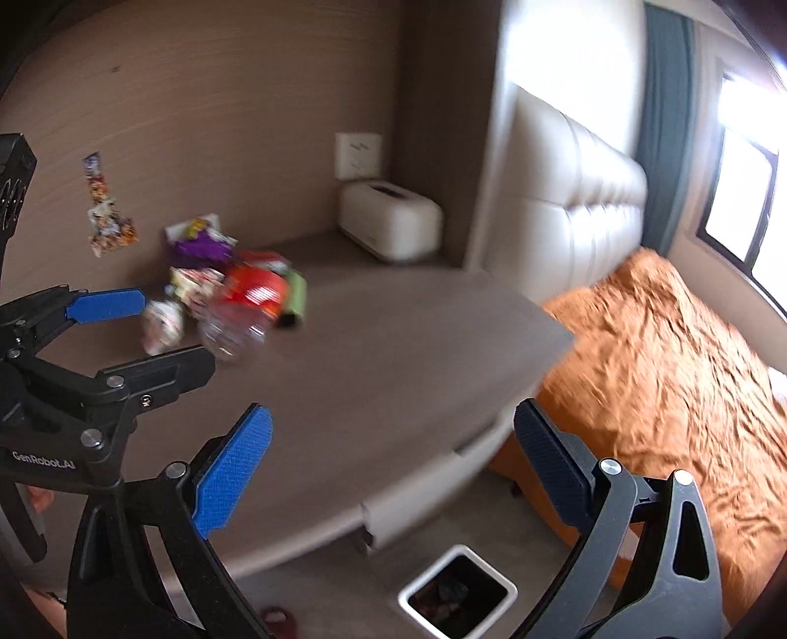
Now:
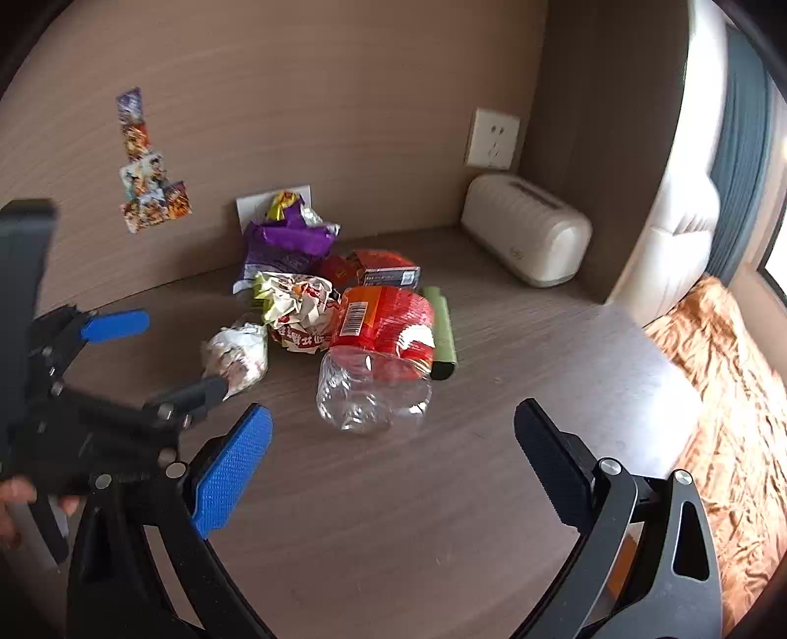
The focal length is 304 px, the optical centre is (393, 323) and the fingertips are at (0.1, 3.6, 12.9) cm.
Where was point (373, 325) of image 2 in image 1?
[238, 290]
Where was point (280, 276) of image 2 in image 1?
[189, 271]
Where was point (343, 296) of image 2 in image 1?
[229, 281]
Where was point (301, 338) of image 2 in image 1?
[203, 309]
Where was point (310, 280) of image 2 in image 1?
[207, 271]
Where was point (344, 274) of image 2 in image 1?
[233, 269]
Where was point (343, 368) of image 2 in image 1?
[218, 320]
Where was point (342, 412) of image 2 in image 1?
[217, 348]
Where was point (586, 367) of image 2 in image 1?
[427, 313]
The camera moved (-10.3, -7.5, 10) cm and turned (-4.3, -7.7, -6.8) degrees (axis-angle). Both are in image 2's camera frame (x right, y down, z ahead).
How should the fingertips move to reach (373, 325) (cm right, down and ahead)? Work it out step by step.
Same point in image 1: (238, 290)
Lens distortion: too large to triangulate
Estimated depth ≈ 19.9 cm
Right of the camera = (x − centre x) × depth ÷ focal length = (373 − 393) × 19.9 ÷ 304 = -1.3 cm
Down from the camera = (y − centre y) × depth ÷ focal length = (325 − 323) × 19.9 ÷ 304 = 0.1 cm
Offset = (right, down, depth) − fingertips = (-1.3, 0.1, 19.9) − (0.1, 3.6, 12.9) = (-1.4, -3.5, 7.0) cm
Would closing now pinch that exact spot? no
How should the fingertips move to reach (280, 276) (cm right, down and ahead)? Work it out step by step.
Same point in image 1: (189, 271)
Lens distortion: too large to triangulate
Estimated depth ≈ 22.0 cm
Right of the camera ≈ -8.7 cm
Down from the camera ≈ -3.6 cm
Offset = (right, down, depth) − fingertips = (-8.7, -3.6, 22.0) − (0.1, 3.6, 12.9) = (-8.8, -7.2, 9.1) cm
Would closing now pinch that exact spot? no
